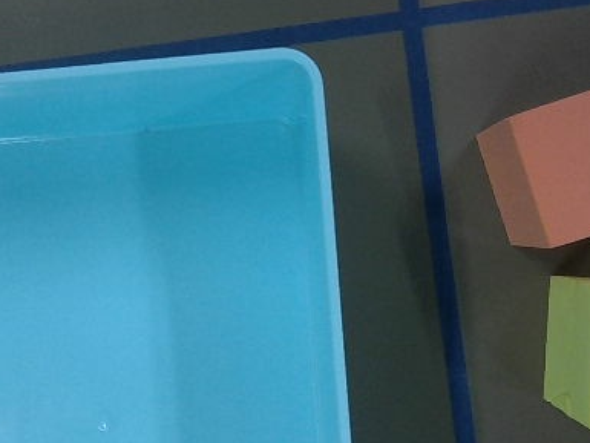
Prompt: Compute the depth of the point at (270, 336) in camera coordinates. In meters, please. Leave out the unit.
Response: 0.37

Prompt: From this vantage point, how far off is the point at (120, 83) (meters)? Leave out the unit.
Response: 0.28

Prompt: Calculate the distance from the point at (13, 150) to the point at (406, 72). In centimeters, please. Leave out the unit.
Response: 21

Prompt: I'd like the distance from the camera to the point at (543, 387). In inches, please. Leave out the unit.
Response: 15

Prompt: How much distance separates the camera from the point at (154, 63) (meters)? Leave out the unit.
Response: 0.27

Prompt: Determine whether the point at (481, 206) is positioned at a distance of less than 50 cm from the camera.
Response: yes

